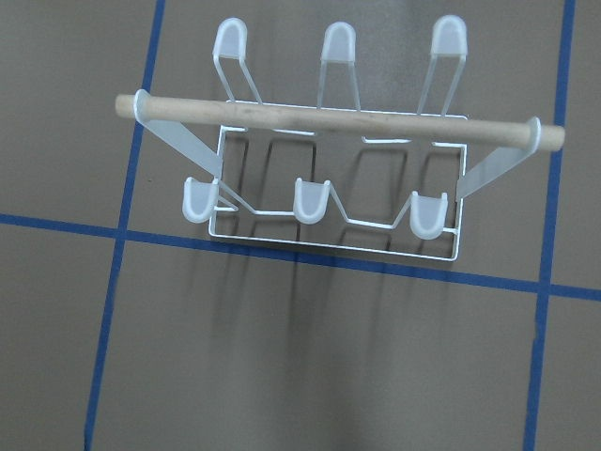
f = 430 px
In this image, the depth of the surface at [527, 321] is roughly 38.3 cm.
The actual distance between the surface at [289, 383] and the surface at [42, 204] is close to 30.7 cm.
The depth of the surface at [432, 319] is 39.1 cm.
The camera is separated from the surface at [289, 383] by 40.0 cm.
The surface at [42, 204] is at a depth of 44.3 cm.
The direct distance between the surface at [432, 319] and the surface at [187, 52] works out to 35.3 cm.
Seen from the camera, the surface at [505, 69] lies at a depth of 40.2 cm.
